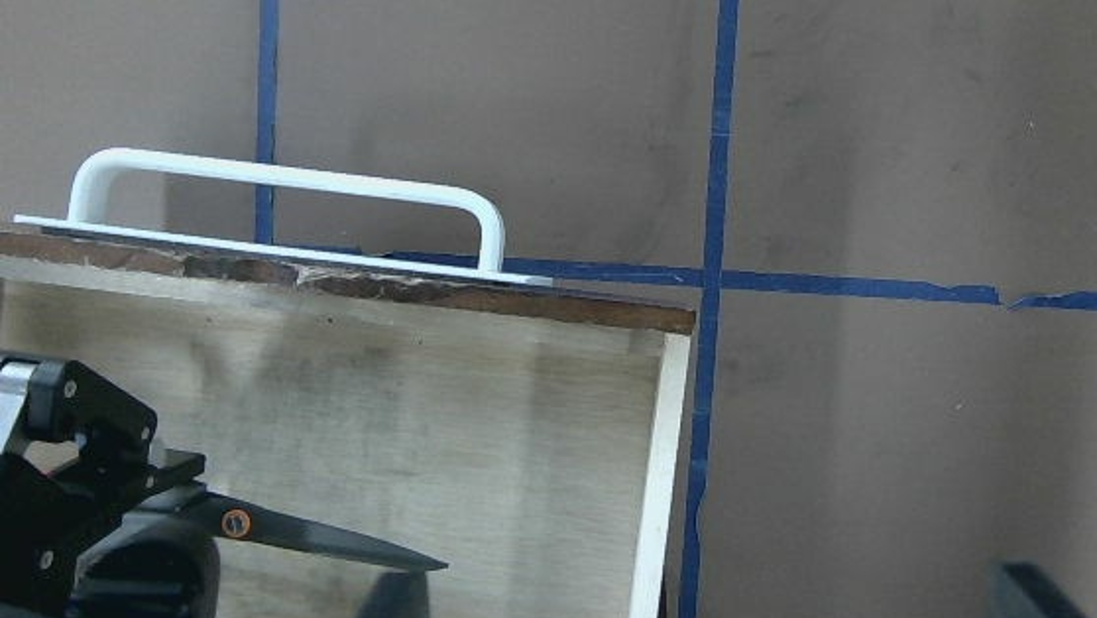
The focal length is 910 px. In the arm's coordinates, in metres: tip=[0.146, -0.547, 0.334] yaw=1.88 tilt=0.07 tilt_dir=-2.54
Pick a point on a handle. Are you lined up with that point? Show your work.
Handle: pixel (93, 180)
Going straight down, the gripper lands at: (679, 393)
Offset right in the picture: about -0.220 m
Offset up in the picture: about 0.083 m
Picture right, in the arm's axes = (cos(yaw), sin(yaw)) = (cos(1.88), sin(1.88)) = (-0.304, 0.953)
Picture up, in the arm's axes = (-sin(yaw), cos(yaw)) = (-0.953, -0.304)
Move = offset right * picture right + offset up * picture up = -0.220 * (-0.304, 0.953) + 0.083 * (-0.953, -0.304) = (-0.012, -0.235) m
Target = tip + move = (0.146, -0.547) + (-0.012, -0.235) = (0.134, -0.782) m
Distance to move = sqrt((-0.012)^2 + (-0.235)^2) = 0.235 m
Lined up (within 0.02 m)? 0.235 >= 0.02, so no
